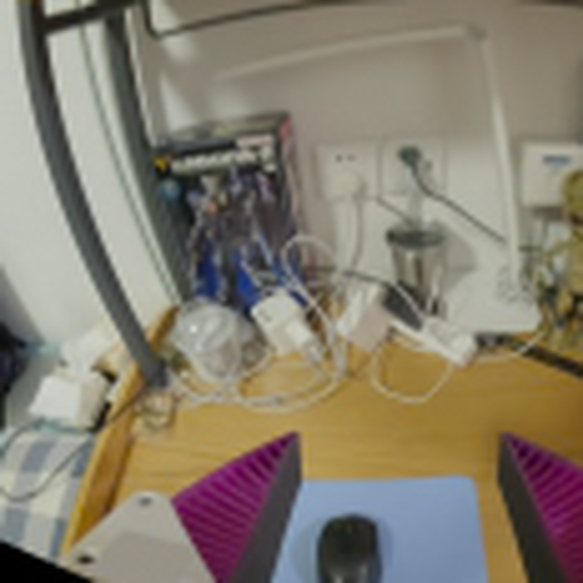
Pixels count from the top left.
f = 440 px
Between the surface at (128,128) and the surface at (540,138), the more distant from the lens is the surface at (128,128).
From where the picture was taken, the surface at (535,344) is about 54.0 cm away.
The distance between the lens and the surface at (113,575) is 7.5 cm.
